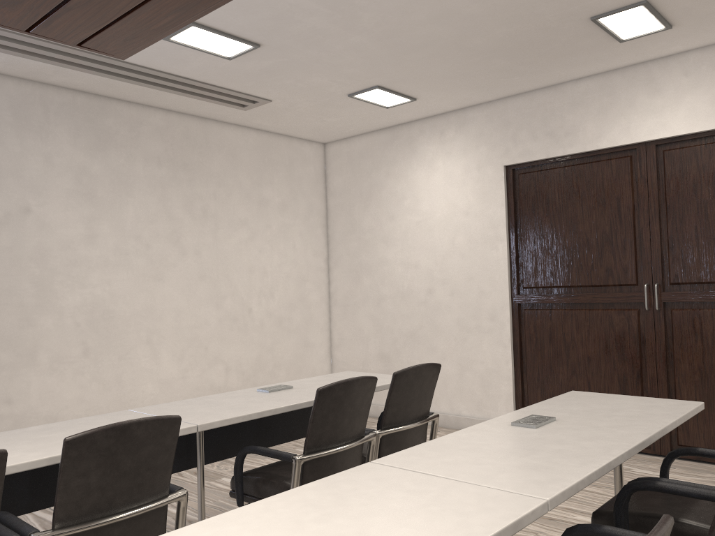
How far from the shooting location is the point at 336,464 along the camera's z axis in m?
2.65

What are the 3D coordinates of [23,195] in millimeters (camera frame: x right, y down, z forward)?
(-2424, -531, 4493)

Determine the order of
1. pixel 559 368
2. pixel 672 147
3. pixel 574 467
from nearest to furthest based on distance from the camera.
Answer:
pixel 574 467 → pixel 672 147 → pixel 559 368

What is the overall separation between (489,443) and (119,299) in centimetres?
379

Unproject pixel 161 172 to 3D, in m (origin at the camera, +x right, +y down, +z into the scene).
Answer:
(-1.69, -0.82, 5.34)

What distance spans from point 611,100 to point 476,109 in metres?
1.20

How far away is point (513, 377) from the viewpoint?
5332 millimetres

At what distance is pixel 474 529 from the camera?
1341 millimetres

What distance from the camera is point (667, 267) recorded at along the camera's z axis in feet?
15.0

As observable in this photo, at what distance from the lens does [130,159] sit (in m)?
5.12

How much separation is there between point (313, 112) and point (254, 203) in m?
1.08

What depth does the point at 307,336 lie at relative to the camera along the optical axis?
652 cm

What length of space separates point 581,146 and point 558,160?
0.73 feet

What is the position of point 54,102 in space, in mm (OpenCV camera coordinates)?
(-2294, -1253, 4692)

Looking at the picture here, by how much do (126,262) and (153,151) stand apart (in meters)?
0.98

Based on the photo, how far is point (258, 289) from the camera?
6060 mm

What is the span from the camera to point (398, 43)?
13.5ft

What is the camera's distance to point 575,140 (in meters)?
4.96

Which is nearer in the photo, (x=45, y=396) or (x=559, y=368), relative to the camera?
(x=45, y=396)

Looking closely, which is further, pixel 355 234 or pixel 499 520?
pixel 355 234

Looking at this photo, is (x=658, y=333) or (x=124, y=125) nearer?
(x=658, y=333)

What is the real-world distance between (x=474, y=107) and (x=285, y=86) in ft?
5.79

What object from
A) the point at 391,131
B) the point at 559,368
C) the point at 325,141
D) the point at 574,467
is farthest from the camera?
the point at 325,141
